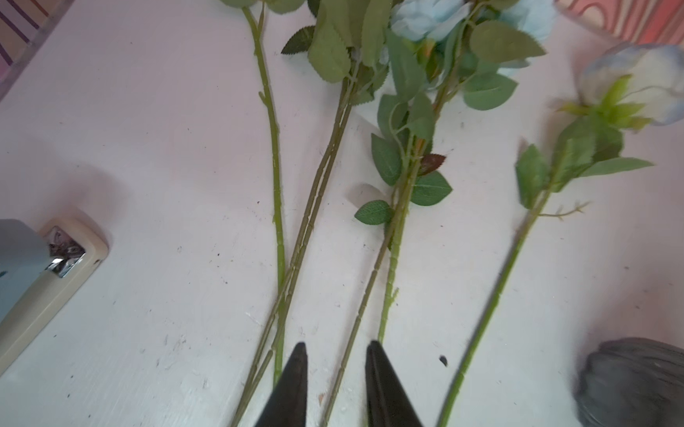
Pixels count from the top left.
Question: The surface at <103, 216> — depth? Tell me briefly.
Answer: From the lens, the surface at <103, 216> is about 18.6 centimeters away.

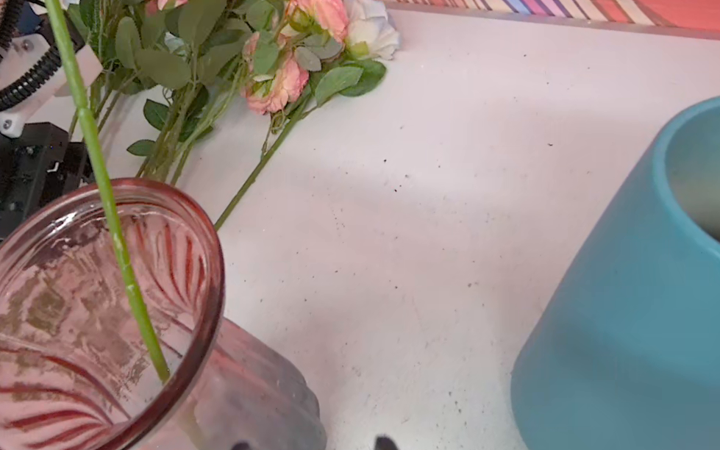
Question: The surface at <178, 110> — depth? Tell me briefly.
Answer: From the lens, the surface at <178, 110> is about 50.4 centimeters away.

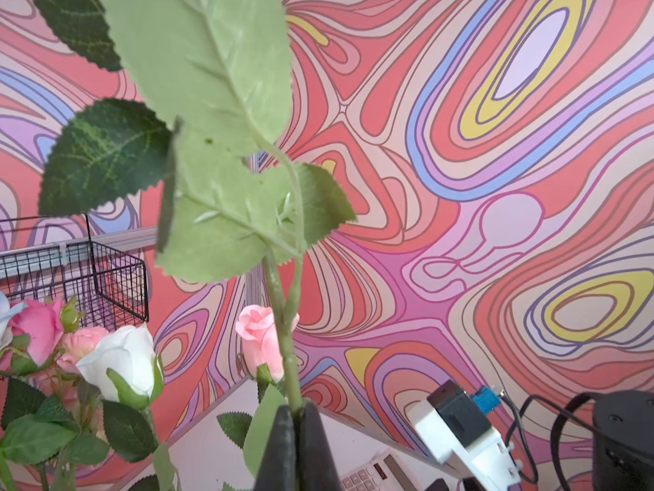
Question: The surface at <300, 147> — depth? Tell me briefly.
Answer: From the lens, the surface at <300, 147> is about 73.6 centimeters away.

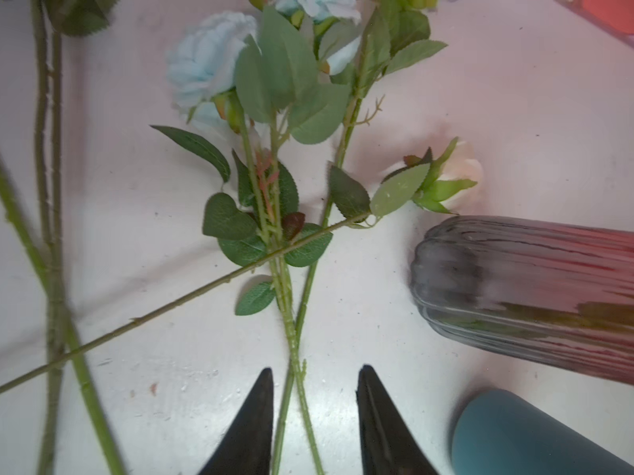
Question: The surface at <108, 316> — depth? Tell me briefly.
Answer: From the lens, the surface at <108, 316> is about 17.0 centimeters away.

